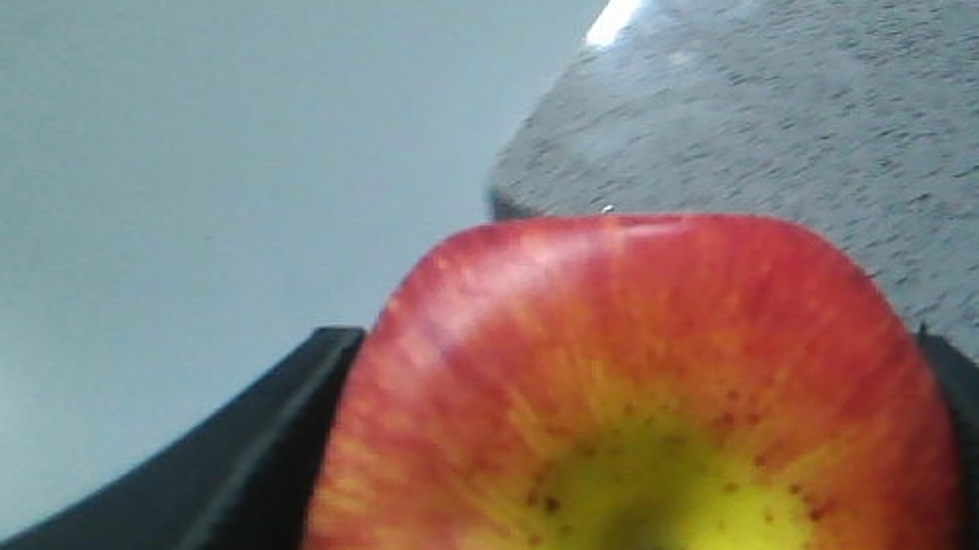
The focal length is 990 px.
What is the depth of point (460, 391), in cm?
9.2
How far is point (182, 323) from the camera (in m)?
1.219
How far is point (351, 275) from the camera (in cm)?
126.8
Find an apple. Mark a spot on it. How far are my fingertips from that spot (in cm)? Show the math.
Where the fingertips would meet: pixel (638, 399), depth: about 12.0 cm
Apple: pixel (633, 369), depth: about 9.2 cm
Ahead = object depth - fingertip depth = 9.2 - 12.0 = -2.8 cm
Right of the fingertips: about 0.0 cm
Down from the fingertips: about -1.0 cm
Distance = sqrt(ahead^2 + right^2 + down^2) = sqrt((-2.8)^2 + 0.0^2 + (-1.0)^2) = 3.0 cm
